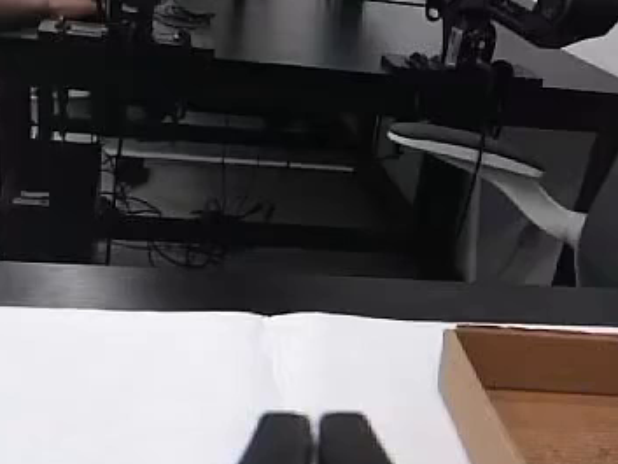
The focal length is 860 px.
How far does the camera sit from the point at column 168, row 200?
Approx. 8.7 feet
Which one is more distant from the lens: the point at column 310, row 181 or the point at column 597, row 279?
The point at column 310, row 181
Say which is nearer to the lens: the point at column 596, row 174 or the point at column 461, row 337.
The point at column 461, row 337
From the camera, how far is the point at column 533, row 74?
Approx. 4.8 feet
